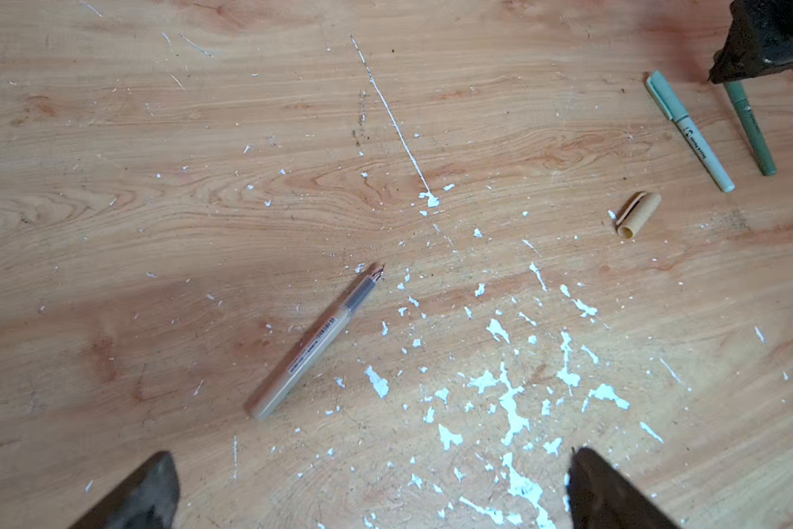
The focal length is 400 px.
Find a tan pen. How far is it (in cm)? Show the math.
Position in the image: (283, 378)
Endpoints: (251, 414), (383, 268)
Apparent size = sqrt((383 - 251)**2 + (414 - 268)**2) = 197 px
Actual size ~ 12.2 cm
Distance = focal length * actual size / apparent size = 400 * 12.2 / 197 = 24.8 cm
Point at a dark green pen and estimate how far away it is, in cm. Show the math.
Position in the image: (733, 87)
Endpoints: (731, 81), (771, 174)
Apparent size = sqrt((771 - 731)**2 + (174 - 81)**2) = 101 px
Actual size ~ 10.1 cm
Distance = focal length * actual size / apparent size = 400 * 10.1 / 101 = 40.0 cm
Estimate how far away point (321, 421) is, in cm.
24.8
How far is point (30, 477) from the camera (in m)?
0.210
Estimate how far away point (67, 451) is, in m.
0.217
